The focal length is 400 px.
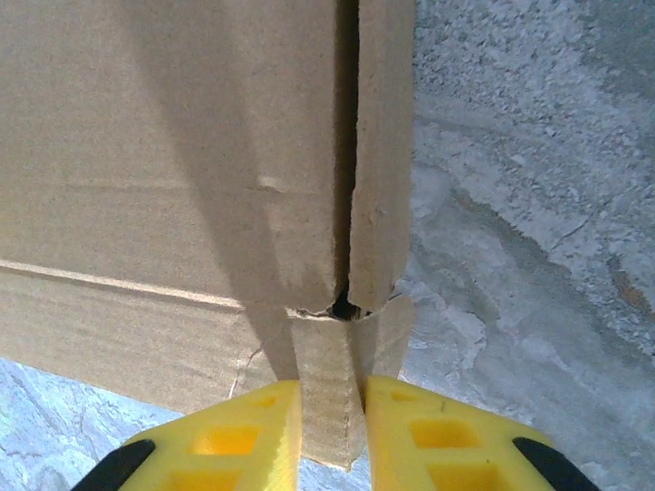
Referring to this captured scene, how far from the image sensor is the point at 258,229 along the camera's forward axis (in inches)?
3.71

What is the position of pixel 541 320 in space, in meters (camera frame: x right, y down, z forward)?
(0.057, 0.020, 0.106)

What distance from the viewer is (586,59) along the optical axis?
0.299 ft

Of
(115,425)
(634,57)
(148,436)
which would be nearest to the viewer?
(148,436)

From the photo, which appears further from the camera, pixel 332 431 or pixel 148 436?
pixel 332 431

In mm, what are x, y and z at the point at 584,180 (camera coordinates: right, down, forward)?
(62, -16, 96)

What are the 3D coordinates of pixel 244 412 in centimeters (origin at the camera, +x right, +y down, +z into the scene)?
(-1.6, 3.1, 7.4)

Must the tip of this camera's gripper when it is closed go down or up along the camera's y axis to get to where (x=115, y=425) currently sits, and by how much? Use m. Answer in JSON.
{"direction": "down", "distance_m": 0.052}

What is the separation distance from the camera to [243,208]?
0.313 feet

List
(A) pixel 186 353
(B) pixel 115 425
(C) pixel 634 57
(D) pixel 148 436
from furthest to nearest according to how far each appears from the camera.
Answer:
(B) pixel 115 425 → (A) pixel 186 353 → (C) pixel 634 57 → (D) pixel 148 436

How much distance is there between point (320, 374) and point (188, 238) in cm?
4.9

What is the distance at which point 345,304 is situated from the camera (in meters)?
0.09

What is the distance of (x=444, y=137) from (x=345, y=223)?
4.3 centimetres

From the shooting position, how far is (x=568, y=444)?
4.27 inches

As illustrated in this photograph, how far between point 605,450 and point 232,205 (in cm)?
11.6

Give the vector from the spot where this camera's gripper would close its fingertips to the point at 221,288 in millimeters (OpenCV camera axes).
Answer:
(-28, -24, 8)

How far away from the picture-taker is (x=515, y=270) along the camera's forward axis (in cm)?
10.6

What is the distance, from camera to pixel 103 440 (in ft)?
0.65

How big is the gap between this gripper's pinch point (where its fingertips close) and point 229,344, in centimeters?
3.0

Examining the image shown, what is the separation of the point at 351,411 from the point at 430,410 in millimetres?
22

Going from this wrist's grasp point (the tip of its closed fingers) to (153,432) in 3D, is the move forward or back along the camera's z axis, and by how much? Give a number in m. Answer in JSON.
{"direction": "back", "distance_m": 0.025}

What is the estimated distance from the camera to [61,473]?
22.2cm

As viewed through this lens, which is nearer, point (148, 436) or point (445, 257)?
point (148, 436)

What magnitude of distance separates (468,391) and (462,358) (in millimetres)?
10

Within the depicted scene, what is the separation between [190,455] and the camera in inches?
2.41

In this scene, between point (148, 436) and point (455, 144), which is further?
point (455, 144)
